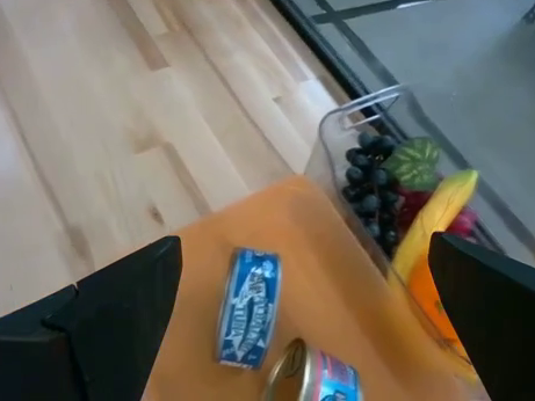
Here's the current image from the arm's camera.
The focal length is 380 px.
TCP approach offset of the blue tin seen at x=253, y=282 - 0.115m
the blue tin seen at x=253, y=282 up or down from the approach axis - down
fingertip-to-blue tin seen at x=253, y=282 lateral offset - 0.027m to the left
